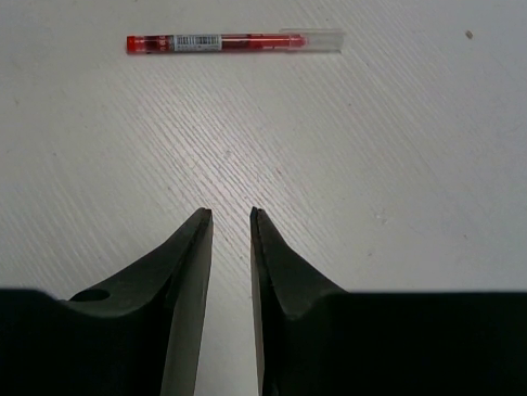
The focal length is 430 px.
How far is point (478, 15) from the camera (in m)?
0.315
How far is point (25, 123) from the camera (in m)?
0.244
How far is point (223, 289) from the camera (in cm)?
24.5
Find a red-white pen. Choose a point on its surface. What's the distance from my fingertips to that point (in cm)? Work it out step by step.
Where the fingertips would meet: pixel (230, 219), depth ≈ 14.9 cm
Red-white pen: pixel (290, 40), depth ≈ 28.1 cm
Forward = object depth - fingertip depth = 28.1 - 14.9 = 13.2 cm
Right of the fingertips ≈ 3.4 cm
Down from the fingertips ≈ -10.4 cm
Total distance = √(forward² + right² + down²) = √(13.2² + 3.4² + (-10.4)²) = 17.1 cm
